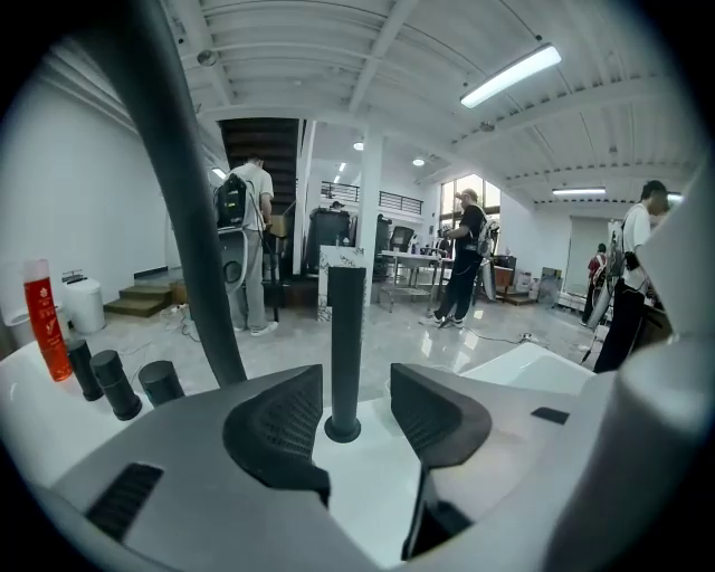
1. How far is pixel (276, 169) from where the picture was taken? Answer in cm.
280.4 centimetres.
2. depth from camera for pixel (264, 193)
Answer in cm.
Estimated at 129.5 centimetres.
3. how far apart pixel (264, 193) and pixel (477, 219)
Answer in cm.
Roughly 217.3 centimetres.
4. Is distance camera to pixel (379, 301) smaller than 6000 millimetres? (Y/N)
Y
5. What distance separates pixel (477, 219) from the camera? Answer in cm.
Approximately 157.8 centimetres.
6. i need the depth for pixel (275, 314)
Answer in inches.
The camera is 71.9 inches from pixel (275, 314).
